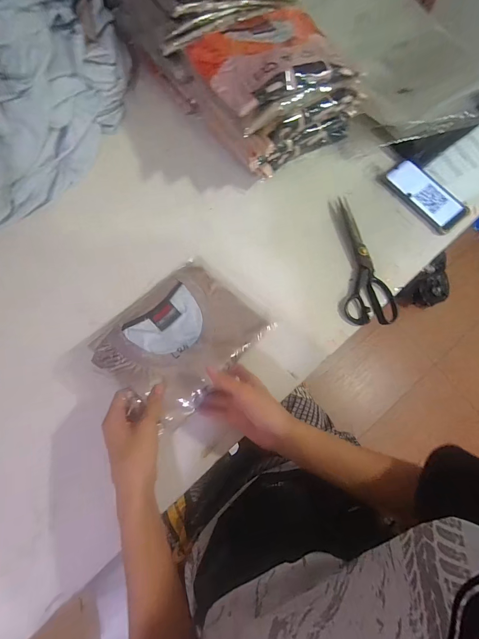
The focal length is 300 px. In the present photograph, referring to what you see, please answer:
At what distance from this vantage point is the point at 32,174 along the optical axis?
54.2cm

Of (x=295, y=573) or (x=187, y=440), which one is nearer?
(x=295, y=573)

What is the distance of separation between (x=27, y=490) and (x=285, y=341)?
416 millimetres

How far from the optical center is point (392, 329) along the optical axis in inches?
54.35

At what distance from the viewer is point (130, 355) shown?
433mm

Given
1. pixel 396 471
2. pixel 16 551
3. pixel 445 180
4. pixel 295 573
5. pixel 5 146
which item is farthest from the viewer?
pixel 445 180

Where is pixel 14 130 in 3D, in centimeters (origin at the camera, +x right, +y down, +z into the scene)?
(-38.1, -32.2, 51.4)

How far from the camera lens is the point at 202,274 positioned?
1.665ft

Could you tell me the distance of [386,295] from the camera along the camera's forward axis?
500 mm

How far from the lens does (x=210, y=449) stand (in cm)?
44.0

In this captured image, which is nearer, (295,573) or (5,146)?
(295,573)

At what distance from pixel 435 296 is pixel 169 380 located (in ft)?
4.59

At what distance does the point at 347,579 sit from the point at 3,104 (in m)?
0.81

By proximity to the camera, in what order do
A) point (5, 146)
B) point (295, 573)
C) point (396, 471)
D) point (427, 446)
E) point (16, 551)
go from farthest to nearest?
1. point (427, 446)
2. point (5, 146)
3. point (16, 551)
4. point (396, 471)
5. point (295, 573)

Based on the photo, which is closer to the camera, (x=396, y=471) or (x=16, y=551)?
(x=396, y=471)

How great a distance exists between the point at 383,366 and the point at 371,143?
3.366 feet

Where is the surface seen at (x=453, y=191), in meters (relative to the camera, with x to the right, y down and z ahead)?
(0.420, -0.251, 0.560)

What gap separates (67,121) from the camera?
530 millimetres

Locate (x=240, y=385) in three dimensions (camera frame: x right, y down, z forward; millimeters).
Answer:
(2, 84, 390)

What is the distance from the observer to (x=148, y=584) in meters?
0.31

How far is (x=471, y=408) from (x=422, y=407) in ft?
0.76

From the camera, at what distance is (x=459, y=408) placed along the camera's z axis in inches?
51.89

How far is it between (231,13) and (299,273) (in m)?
0.44
